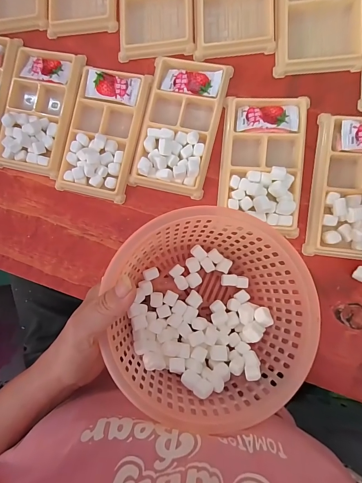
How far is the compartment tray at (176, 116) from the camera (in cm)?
28.2
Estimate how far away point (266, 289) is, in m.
0.204
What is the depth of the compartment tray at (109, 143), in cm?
29.5
